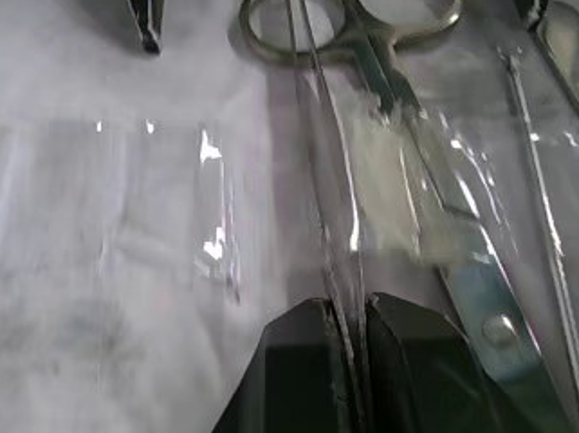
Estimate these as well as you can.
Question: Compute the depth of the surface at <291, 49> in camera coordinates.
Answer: 141 mm

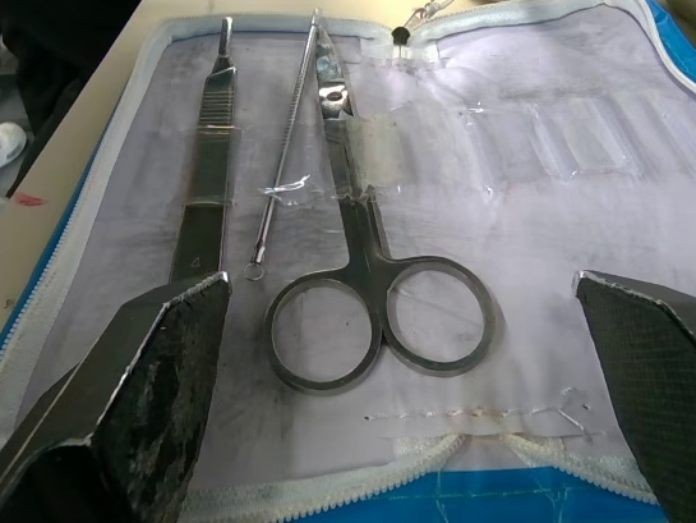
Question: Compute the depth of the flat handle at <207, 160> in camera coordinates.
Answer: 125 mm

